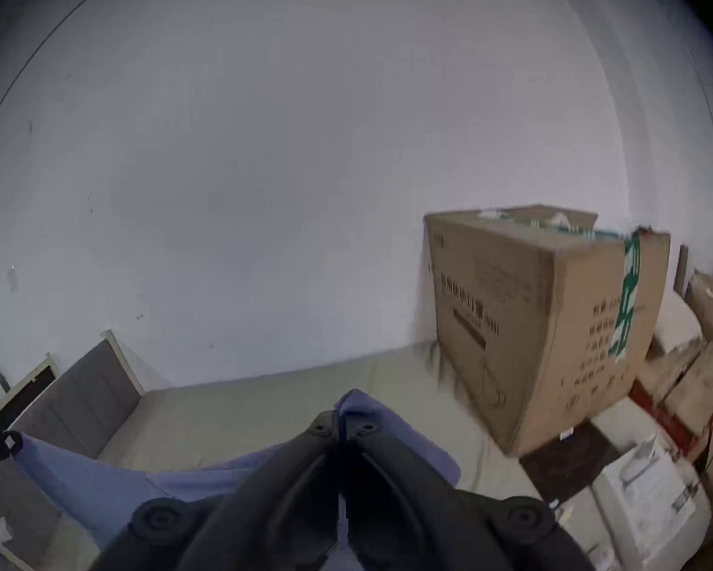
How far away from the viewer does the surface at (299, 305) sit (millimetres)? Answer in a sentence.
Looking through the camera, the surface at (299, 305) is about 947 mm away.
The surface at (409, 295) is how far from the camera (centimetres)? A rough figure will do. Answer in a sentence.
The estimated depth of the surface at (409, 295) from the camera is 98 cm.
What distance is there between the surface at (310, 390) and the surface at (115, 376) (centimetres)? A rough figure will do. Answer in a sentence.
The 3D distance between the surface at (310, 390) and the surface at (115, 376) comes to 100 cm.
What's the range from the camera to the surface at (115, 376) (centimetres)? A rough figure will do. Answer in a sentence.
Seen from the camera, the surface at (115, 376) lies at a depth of 82 cm.
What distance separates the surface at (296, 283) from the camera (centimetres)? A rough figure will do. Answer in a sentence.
Measured from the camera, the surface at (296, 283) is 92 cm away.
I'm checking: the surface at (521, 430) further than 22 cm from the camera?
yes
